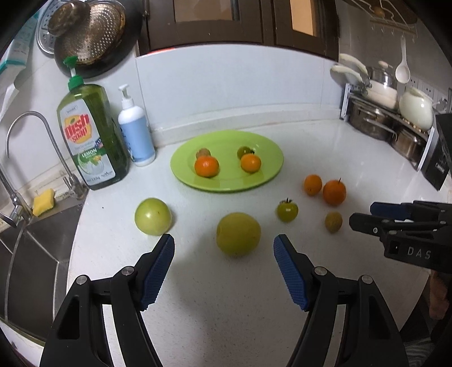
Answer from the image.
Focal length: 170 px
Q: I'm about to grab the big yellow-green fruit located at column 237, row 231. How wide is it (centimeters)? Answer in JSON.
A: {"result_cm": 4.7}
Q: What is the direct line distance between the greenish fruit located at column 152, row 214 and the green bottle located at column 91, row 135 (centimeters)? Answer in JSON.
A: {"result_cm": 21.1}
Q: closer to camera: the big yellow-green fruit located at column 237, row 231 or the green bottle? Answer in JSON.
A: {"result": "big yellow-green fruit"}
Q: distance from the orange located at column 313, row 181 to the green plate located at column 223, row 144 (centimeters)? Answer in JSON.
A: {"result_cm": 22.4}
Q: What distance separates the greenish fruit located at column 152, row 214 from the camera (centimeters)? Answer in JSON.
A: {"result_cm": 19.9}
